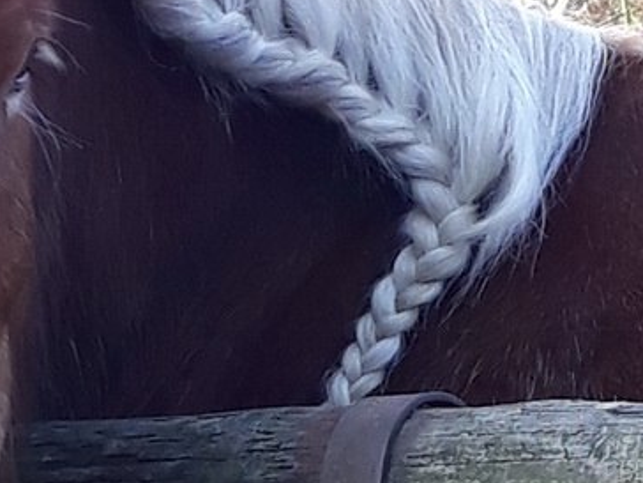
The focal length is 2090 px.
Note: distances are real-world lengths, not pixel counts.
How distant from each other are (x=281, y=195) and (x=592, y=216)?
37cm

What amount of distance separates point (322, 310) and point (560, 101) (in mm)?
394

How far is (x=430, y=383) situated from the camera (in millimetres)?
2413

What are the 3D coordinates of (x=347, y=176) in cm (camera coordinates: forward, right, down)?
(251, 3, -8)

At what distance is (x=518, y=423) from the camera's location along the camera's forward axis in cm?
191

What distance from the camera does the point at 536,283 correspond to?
245cm

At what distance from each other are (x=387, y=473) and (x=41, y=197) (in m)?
0.54

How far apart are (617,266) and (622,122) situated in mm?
239

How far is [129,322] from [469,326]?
1.31ft

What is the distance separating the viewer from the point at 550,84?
8.45 ft

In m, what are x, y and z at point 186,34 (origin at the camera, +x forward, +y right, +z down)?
(2.38, -0.15, -0.23)

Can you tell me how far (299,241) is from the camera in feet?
8.24

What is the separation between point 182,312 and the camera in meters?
2.49

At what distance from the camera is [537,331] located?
95.4 inches

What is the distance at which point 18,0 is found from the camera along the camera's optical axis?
1.98 meters

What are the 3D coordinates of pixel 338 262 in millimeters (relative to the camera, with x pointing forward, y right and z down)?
(2504, 20, 26)

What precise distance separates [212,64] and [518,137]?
14.5 inches

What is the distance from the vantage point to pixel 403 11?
2.57 meters
